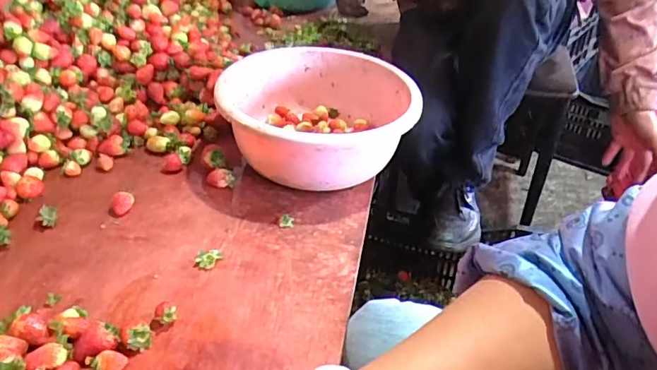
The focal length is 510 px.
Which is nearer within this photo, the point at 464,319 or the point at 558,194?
the point at 464,319

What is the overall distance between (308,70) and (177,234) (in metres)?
0.335

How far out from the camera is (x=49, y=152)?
2.187ft

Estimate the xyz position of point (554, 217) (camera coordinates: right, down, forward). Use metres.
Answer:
(0.587, 0.084, 1.324)

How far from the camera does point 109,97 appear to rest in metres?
0.730

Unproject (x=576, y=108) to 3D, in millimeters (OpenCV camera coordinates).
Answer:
(687, -213, 1414)

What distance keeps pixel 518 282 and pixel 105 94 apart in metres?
0.638

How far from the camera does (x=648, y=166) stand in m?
0.962

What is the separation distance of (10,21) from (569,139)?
1397 mm

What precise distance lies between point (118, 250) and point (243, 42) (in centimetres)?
60.7

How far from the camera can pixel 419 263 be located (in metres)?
1.083

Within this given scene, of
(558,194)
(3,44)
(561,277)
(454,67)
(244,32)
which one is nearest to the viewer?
(561,277)

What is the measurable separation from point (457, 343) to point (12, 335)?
0.372m

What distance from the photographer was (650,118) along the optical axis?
89.5 cm

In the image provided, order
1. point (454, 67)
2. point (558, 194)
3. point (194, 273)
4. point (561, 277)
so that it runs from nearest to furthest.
1. point (561, 277)
2. point (194, 273)
3. point (454, 67)
4. point (558, 194)

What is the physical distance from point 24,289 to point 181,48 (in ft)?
1.373

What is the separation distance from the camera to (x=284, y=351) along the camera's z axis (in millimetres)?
457

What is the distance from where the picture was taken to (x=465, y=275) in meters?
0.365

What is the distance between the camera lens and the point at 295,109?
0.787 m

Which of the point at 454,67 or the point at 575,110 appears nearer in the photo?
the point at 454,67

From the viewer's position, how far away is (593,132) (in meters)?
1.479

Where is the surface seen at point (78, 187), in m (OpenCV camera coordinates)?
(-0.317, 0.003, 0.645)
